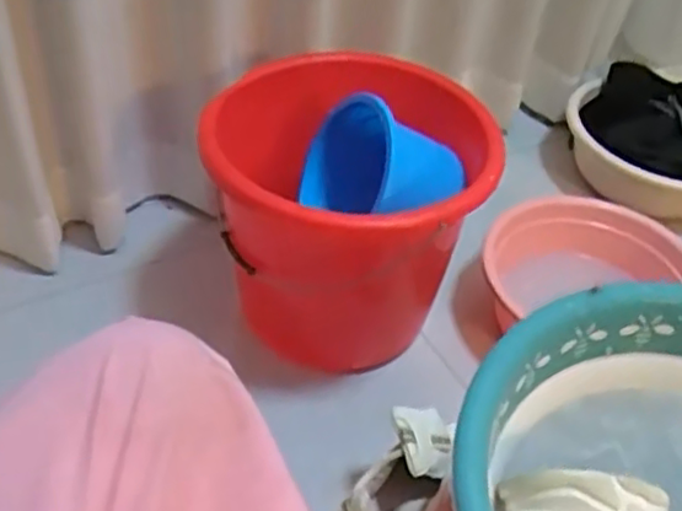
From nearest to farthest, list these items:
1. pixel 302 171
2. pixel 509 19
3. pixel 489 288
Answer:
pixel 302 171 → pixel 489 288 → pixel 509 19

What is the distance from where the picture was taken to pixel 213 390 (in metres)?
0.45

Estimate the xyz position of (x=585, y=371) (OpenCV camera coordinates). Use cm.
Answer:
(19.4, 9.2, 61.6)

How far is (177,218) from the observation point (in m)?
1.19

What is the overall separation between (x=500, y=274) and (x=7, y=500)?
0.86 m

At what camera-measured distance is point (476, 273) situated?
3.706 ft

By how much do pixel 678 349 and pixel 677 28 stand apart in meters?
1.00

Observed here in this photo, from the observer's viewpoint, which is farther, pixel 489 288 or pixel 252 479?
pixel 489 288

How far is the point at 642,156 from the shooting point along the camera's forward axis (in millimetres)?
1202

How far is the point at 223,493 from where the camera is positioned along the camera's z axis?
1.433 ft

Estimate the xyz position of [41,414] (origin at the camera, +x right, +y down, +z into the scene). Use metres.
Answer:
(-0.157, 0.083, 0.402)

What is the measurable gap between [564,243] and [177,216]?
22.82 inches

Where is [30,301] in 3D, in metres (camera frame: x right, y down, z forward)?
(-0.417, 0.062, 1.029)

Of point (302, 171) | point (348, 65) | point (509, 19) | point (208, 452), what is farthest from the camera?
point (509, 19)

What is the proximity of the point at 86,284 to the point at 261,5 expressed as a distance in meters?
0.55

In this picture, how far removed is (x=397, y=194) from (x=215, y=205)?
14.71 inches

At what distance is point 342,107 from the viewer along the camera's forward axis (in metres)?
0.96

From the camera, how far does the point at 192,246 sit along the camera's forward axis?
1137mm

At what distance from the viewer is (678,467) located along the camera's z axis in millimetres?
585

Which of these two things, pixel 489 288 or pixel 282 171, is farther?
pixel 489 288

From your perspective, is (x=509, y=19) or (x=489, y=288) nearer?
(x=489, y=288)

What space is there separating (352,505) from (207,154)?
1.241 feet

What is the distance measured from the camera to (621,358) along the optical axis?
624 mm
